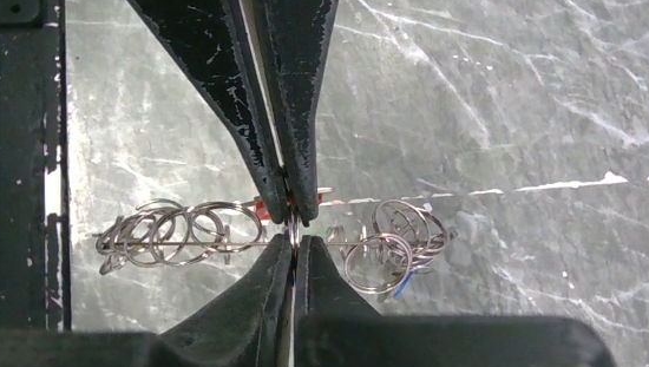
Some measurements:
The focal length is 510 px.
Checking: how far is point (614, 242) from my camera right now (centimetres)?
41.2

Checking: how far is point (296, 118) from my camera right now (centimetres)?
11.7

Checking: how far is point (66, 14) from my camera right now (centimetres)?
36.3

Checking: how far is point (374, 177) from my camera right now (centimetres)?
38.4

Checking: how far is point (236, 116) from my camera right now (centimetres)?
11.1

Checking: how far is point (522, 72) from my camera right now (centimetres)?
42.1

